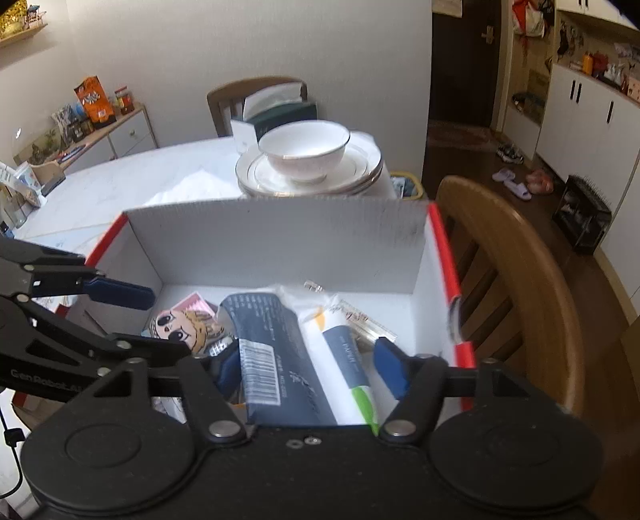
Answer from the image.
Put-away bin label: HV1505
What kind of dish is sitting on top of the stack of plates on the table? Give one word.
Bowl
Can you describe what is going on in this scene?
A black gripper with blue tips is held over a white box with red edges that contains several packets and small items. Behind the box is a pale table with a stack of white dishes and a tissue box, with wooden chairs around it. Farther back there are shoes on a dark floor near a dark door and white cabinets.
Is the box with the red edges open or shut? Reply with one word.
Open
Checking: how far is pixel (363,432) from my camera right now?
0.057 meters
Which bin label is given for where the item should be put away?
The item should go to the bin labelled HV1505.
